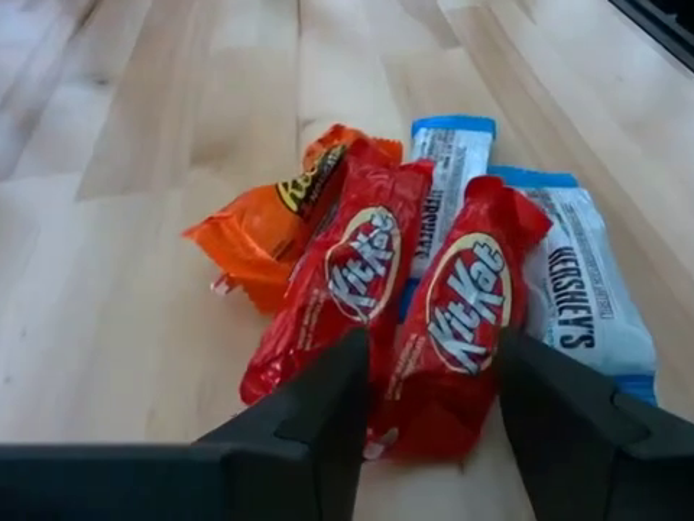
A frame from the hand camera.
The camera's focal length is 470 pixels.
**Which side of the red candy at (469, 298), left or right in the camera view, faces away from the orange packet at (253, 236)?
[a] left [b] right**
b

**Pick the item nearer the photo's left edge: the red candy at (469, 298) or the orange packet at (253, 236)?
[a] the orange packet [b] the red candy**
a

